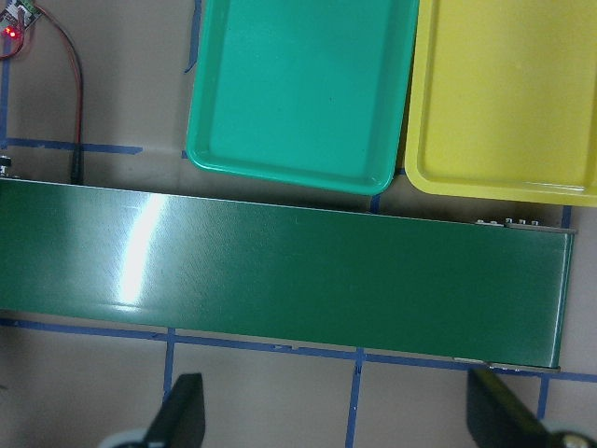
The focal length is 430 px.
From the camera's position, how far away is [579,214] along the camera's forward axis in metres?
0.54

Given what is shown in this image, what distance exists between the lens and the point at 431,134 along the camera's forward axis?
537 mm

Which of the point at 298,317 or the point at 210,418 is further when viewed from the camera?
the point at 210,418

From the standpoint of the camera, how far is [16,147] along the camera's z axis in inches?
22.07

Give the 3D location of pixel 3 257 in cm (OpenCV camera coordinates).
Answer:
(-33.7, 3.8, 49.0)

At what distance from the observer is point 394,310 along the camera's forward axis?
1.573 feet

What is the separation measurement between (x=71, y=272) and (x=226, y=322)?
18.4 cm

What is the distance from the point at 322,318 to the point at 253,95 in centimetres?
28.5

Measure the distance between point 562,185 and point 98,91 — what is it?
594mm

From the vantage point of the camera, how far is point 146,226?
1.593ft

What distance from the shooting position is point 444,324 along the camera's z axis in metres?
0.48

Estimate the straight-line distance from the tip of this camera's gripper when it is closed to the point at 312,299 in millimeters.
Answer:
323

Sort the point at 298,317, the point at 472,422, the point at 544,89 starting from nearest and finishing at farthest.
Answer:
1. the point at 472,422
2. the point at 298,317
3. the point at 544,89

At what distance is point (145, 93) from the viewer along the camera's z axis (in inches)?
21.70

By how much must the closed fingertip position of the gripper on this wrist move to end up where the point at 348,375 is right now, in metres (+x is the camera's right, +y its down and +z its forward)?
(0.050, 0.136, 0.396)

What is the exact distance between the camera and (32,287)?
1.613 feet

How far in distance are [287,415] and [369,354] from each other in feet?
0.44

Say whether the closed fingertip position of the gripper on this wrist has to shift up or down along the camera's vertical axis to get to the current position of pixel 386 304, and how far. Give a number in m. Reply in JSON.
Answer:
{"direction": "down", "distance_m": 0.031}

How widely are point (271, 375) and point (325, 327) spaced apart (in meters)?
0.13

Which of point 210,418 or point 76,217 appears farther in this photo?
point 210,418

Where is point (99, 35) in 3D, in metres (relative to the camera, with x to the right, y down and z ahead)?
(-0.256, -0.239, 0.550)

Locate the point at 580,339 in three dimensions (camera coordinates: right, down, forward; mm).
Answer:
(352, 145, 543)

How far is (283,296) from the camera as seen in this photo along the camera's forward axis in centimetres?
48.4

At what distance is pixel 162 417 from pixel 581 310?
579mm

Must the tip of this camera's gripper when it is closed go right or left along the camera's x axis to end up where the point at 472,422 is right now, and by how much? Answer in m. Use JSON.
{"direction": "right", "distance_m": 0.044}

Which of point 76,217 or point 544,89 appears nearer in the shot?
point 76,217

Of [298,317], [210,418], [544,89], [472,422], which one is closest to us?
[472,422]
